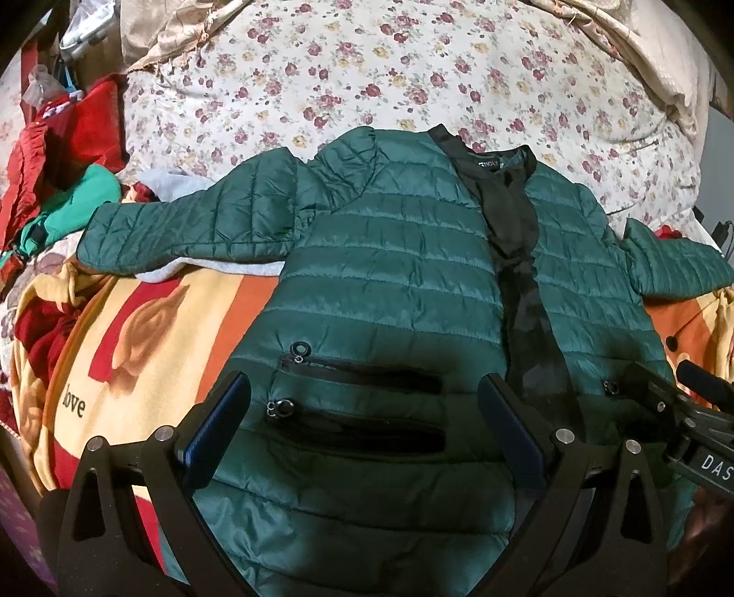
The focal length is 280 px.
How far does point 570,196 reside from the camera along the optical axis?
12.78 inches

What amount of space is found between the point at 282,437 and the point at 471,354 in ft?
0.467

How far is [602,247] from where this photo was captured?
28.4 cm

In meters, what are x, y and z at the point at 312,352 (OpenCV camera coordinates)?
(-0.036, 0.036, 0.195)

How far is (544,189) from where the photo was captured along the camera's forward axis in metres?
0.332

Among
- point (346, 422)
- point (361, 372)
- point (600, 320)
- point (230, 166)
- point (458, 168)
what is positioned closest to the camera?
point (346, 422)

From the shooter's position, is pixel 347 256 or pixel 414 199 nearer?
pixel 347 256

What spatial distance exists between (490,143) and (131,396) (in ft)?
1.848

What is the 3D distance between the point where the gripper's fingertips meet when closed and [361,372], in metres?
0.057

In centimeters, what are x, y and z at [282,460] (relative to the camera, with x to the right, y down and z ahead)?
(-4.7, 9.2, 14.1)

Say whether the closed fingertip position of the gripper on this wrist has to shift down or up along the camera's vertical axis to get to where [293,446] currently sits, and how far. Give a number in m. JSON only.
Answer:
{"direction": "down", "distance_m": 0.051}

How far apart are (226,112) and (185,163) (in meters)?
0.125

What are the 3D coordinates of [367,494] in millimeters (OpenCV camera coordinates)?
(2, 103, 125)

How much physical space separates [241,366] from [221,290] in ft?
0.405

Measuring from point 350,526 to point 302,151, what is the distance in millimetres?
468

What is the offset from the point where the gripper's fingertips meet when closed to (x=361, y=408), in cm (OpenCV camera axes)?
(-0.1, 3.2, 3.7)

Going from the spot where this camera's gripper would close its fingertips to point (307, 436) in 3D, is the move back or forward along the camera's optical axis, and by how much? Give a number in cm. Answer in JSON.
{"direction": "forward", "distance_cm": 2.3}

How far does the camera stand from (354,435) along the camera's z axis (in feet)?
0.504

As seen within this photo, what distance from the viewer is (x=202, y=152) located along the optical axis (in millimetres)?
413

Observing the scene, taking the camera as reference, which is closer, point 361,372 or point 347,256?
point 361,372

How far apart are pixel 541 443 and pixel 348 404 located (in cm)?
12.5

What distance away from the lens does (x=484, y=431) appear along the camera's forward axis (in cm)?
14.7

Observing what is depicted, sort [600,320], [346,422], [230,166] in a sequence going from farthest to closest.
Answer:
[230,166] > [600,320] > [346,422]

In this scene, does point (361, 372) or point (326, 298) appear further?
point (326, 298)

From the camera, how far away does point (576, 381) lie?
0.169 m

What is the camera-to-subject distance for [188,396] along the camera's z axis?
0.187 meters

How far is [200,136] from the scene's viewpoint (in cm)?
40.8
